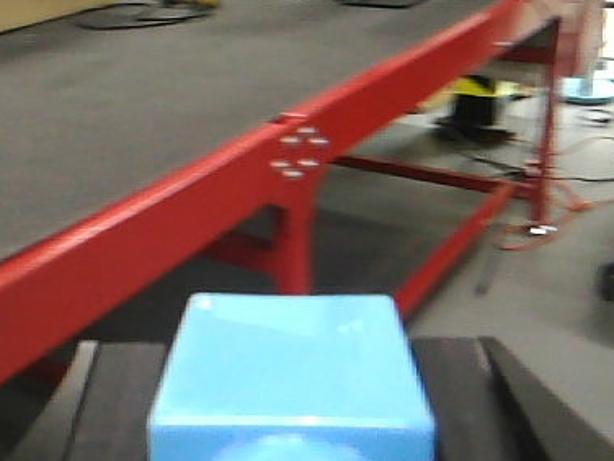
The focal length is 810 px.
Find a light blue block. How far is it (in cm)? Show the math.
Position in the image: (293, 434)
Edges: (151, 446), (433, 446)
Size in the image = 433 - 151 = 282 px
Real size: about 3.1 cm
Distance from the camera = focal length * real size / size in the image = 810 * 3.1 / 282 = 8.9 cm
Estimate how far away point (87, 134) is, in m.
1.108
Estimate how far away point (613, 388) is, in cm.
168.7
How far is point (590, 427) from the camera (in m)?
0.099
